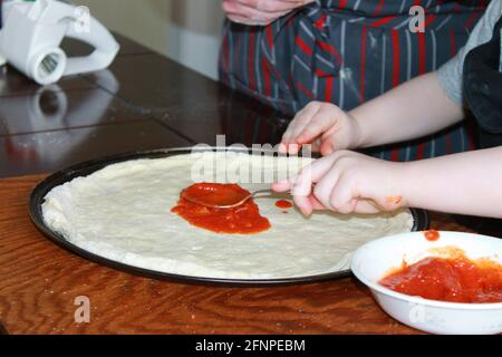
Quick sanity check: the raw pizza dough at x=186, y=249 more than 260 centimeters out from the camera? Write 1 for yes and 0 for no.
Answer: 0
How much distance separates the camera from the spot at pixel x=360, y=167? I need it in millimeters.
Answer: 1101 millimeters
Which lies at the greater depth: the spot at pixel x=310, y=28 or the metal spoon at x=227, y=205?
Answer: the spot at pixel x=310, y=28
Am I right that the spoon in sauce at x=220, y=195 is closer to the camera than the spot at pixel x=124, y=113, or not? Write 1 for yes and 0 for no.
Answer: 1
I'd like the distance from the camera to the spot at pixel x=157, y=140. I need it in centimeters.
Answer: 146.4 centimeters
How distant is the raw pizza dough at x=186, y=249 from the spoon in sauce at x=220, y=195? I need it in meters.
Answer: 0.108 meters
